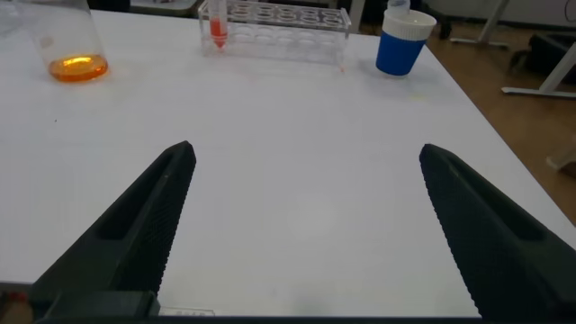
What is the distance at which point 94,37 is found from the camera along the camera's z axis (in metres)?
0.399

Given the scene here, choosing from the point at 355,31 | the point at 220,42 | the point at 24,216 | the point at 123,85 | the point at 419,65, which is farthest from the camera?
the point at 355,31

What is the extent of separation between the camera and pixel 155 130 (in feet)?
1.140

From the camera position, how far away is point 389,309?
221 mm

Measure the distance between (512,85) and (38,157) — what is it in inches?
108.42

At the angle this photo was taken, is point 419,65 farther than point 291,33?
Yes

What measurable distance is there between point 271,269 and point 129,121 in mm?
256

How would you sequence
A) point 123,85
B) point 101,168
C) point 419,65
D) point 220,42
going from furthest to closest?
point 419,65, point 220,42, point 123,85, point 101,168

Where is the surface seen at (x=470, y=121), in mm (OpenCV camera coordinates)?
(262, -63, 412)

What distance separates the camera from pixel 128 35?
536 mm

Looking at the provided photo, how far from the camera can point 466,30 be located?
302.7 cm

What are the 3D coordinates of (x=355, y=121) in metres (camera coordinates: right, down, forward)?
(0.093, -0.058, 0.391)

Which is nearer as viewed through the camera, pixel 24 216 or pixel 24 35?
pixel 24 216

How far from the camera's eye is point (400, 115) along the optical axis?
0.410 m

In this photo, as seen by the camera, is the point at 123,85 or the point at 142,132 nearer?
the point at 142,132

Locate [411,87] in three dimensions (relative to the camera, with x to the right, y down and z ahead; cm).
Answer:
(20.4, -12.5, 47.2)

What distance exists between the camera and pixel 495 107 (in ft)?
6.236

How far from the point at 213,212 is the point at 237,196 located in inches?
1.10

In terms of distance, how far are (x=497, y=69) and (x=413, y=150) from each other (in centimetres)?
265.0

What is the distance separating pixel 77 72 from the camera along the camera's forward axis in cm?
39.9

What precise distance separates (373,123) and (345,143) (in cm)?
6.4

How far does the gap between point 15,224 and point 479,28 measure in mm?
3991

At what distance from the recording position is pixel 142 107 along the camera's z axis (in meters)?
0.378
